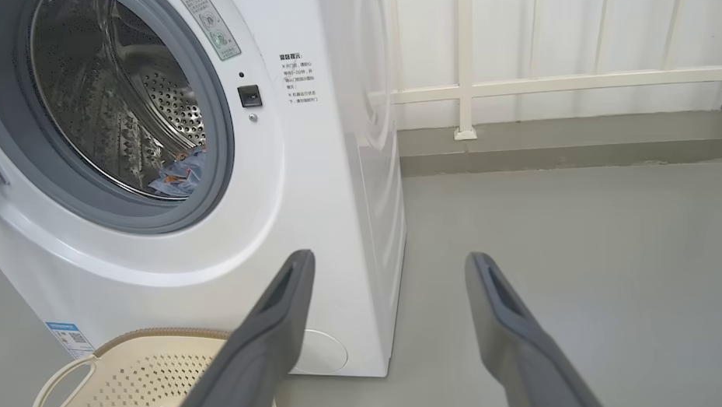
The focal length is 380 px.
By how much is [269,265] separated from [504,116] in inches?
40.33

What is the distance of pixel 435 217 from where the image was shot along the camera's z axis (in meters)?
0.98

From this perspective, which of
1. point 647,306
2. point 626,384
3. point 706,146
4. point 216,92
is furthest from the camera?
point 706,146

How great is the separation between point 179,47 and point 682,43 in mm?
1313

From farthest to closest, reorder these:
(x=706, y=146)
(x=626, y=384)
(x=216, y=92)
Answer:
(x=706, y=146) > (x=626, y=384) > (x=216, y=92)

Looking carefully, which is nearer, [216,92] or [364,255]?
[216,92]

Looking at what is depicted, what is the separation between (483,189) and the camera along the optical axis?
1057mm

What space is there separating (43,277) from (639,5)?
1478 mm

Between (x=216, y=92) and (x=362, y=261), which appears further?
(x=362, y=261)

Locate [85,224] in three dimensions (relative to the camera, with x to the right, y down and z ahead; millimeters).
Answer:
(-390, 30, 551)

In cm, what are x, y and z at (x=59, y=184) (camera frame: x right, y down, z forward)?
(-41.0, -2.5, 52.6)

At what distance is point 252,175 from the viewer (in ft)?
1.51

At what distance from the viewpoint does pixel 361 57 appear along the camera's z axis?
47.7 cm

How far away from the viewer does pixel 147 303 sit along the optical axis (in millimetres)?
586

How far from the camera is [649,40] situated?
3.388 feet

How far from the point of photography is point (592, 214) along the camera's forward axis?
0.88 meters

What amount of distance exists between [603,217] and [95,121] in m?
1.05

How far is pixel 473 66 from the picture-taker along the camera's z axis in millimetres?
1132

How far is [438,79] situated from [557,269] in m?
0.67

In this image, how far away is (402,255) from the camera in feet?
2.72

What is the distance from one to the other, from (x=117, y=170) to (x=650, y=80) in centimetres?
132.9

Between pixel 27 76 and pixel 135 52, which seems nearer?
pixel 27 76

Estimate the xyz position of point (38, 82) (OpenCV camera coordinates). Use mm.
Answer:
(-454, -170, 538)
